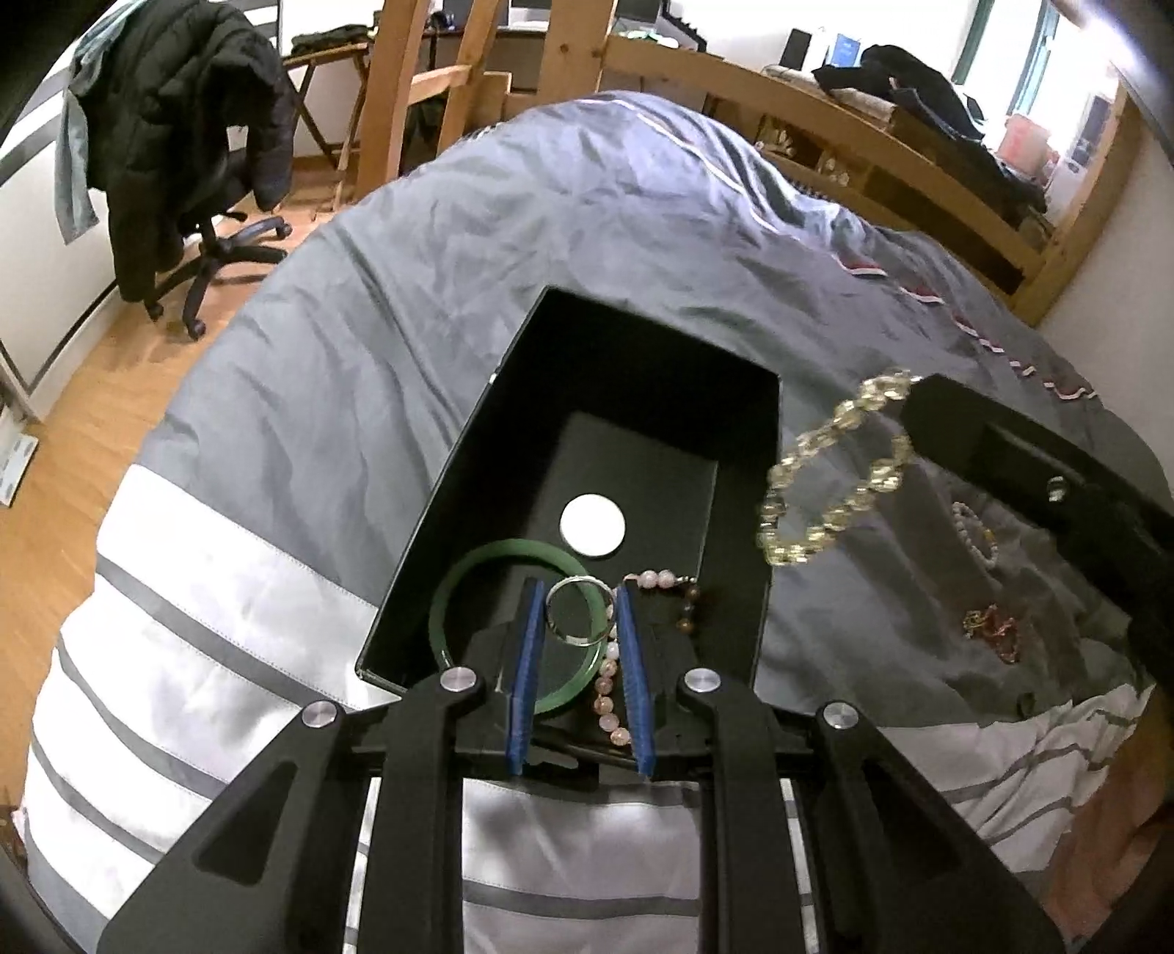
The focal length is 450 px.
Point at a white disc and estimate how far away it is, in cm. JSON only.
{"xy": [593, 527], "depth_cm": 20.9}
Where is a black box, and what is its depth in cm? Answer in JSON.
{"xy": [632, 346], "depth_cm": 20.2}
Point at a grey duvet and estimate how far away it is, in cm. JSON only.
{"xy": [456, 309], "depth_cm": 22.8}
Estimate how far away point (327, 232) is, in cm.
21.3
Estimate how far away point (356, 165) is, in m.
1.48
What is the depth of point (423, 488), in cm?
19.6
